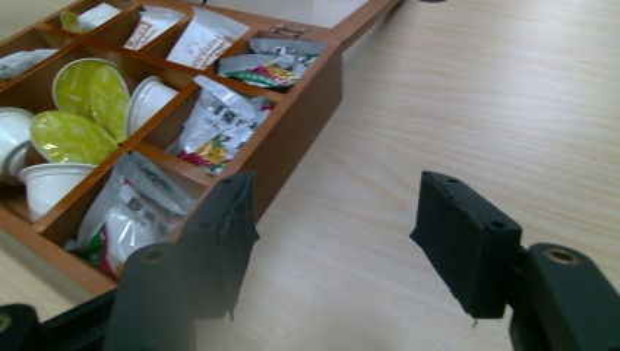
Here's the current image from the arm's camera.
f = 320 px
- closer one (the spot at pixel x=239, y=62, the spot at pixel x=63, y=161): the spot at pixel x=63, y=161
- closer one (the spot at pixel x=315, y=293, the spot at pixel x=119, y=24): the spot at pixel x=315, y=293
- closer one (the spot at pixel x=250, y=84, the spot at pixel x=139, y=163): the spot at pixel x=139, y=163
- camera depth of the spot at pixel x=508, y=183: 19.8cm
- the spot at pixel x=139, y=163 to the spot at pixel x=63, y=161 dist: 5.3cm
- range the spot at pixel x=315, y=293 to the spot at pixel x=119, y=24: 27.0cm
